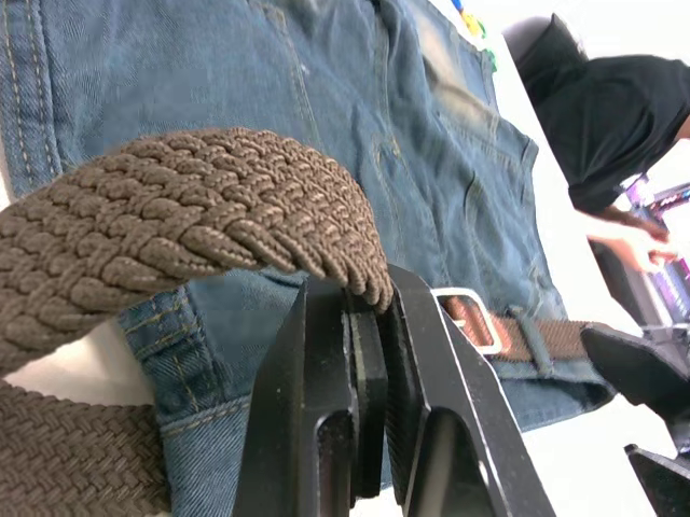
Input: i need the depth for the braided belt @ [193, 225]
A: 3.9 inches
B: 2.2 inches
Output: B
Input: What distance is pixel [82, 140] from the camera at?
A: 5.8 inches
B: 12.2 inches
C: 25.4 inches
D: 53.0 inches
Output: A
Input: How much distance separates the camera from pixel [533, 248]?
A: 15.2 inches
B: 32.2 inches
C: 22.1 inches
D: 10.4 inches
Output: A
Input: Could you work out the distance between pixel [359, 165] and the braided belt @ [193, 225]?
A: 4.1 inches
B: 2.2 inches
C: 7.6 inches
D: 14.1 inches
Output: C
Input: Next: depth of pixel [197, 87] minus depth of pixel [16, 498].
A: 9.8 inches
B: 3.6 inches
C: 5.9 inches
D: 16.1 inches
Output: B
